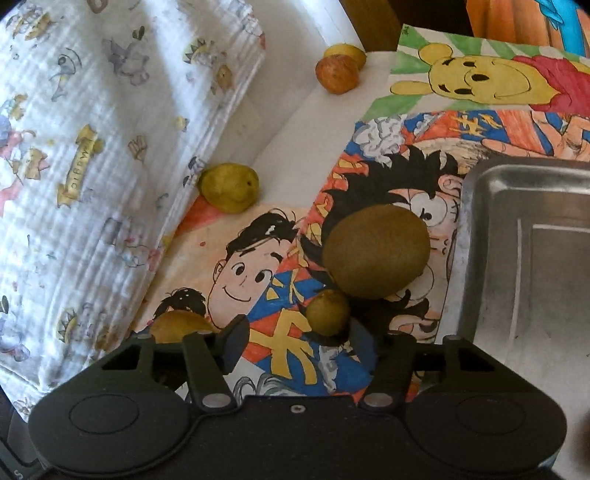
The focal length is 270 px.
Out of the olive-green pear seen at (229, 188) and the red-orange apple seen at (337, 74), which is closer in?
The olive-green pear
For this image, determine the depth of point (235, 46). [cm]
25.3 cm
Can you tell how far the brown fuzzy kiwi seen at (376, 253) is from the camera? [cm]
14.5 cm
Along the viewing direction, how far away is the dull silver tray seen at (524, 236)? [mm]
133 mm
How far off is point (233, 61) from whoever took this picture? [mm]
259 mm
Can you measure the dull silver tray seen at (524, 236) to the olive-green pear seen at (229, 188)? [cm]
25.8 cm
